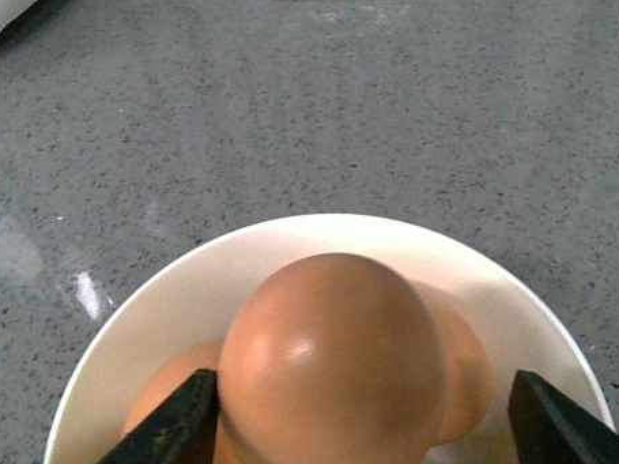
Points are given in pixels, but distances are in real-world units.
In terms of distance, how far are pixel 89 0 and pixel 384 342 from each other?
1.145 ft

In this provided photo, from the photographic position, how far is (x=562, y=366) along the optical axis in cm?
11.6

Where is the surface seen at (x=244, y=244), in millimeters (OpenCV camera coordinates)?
(-17, 3, 143)

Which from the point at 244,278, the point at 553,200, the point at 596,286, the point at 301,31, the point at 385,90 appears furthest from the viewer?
the point at 301,31

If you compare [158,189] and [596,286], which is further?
[158,189]

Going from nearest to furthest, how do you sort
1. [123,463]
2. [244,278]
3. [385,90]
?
[123,463] → [244,278] → [385,90]

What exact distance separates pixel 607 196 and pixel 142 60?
0.239 m

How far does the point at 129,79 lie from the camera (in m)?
0.288

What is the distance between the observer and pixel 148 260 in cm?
20.2

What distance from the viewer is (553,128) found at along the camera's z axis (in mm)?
238

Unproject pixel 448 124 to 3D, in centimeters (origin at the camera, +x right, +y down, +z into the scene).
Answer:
(6.2, -4.8, 24.4)

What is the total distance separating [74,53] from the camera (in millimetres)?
310

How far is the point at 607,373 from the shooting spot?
0.521 ft

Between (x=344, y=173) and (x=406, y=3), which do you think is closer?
(x=344, y=173)

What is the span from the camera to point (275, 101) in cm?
26.6

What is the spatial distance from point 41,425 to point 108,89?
0.181m

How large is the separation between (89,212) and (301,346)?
164 mm

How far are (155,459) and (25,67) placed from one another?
296 millimetres

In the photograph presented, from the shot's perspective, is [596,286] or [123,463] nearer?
[123,463]

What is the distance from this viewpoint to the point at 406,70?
276 mm

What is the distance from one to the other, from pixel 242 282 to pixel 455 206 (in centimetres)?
10.1

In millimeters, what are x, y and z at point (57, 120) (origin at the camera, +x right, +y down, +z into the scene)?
(-123, -54, 268)

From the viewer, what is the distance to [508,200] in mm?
210
